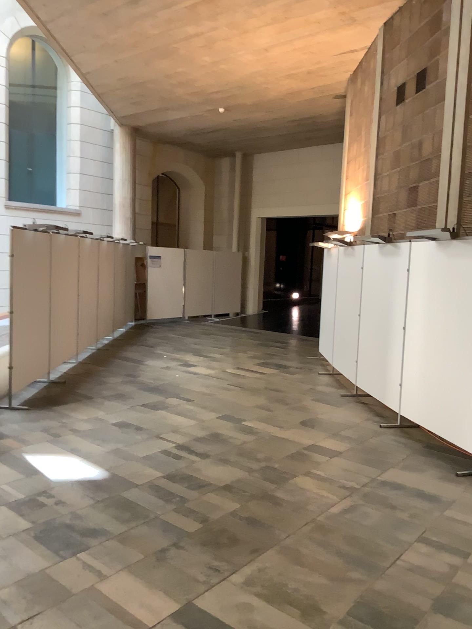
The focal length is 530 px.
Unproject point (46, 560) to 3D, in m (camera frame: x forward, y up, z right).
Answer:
(2.87, -1.38, -1.03)

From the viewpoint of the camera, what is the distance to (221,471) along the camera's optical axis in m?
4.12

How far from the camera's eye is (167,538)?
3.14 metres

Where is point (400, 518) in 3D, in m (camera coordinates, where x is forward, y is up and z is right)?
(3.50, -1.40, 1.10)

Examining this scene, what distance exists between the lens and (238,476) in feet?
13.3

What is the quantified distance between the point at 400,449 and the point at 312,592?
236 centimetres

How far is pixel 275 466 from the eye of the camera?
4270mm

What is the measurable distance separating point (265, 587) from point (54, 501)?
5.26ft

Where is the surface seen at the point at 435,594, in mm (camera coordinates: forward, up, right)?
(2713, -1479, 1031)

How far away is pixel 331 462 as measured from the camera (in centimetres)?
442

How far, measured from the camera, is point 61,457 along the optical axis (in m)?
4.28

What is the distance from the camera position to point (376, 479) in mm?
4113

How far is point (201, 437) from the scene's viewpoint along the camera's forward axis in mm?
4852

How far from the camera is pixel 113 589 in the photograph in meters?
2.65
